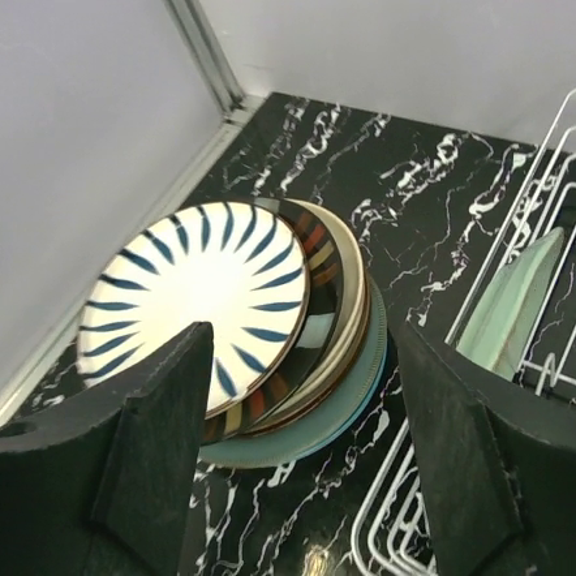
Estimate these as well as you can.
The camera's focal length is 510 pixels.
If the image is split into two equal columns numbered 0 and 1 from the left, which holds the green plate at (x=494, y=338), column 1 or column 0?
column 1

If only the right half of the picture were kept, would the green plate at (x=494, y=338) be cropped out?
no

